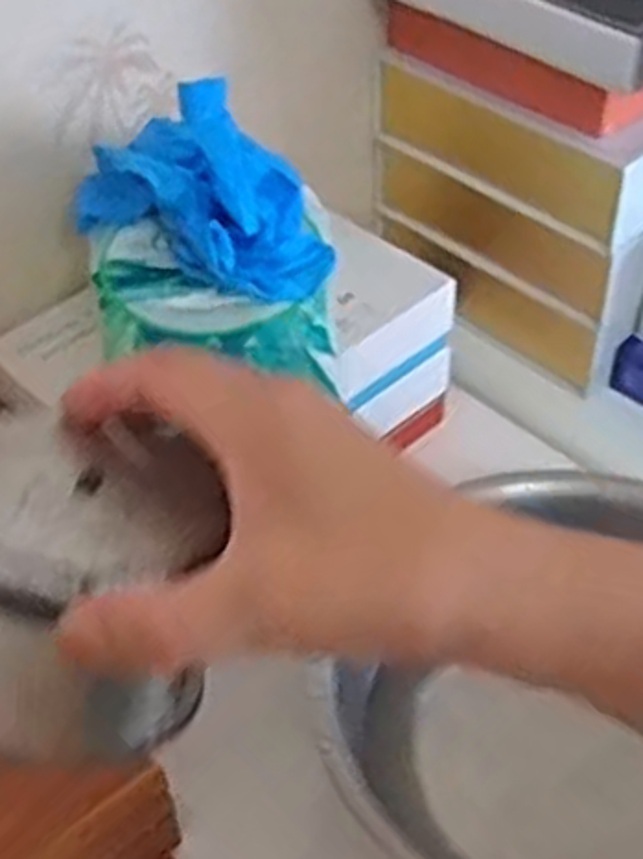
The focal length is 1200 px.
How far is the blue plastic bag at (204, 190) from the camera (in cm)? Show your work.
Edge pixels: (150, 119), (295, 303)
True size ≈ 9.8 cm
Size in the image = √((295 − 150)² + (303 − 119)²) = 234 px
Distance = focal length × true size ÷ size in the image = 1200 × 9.8 ÷ 234 = 50.3 cm
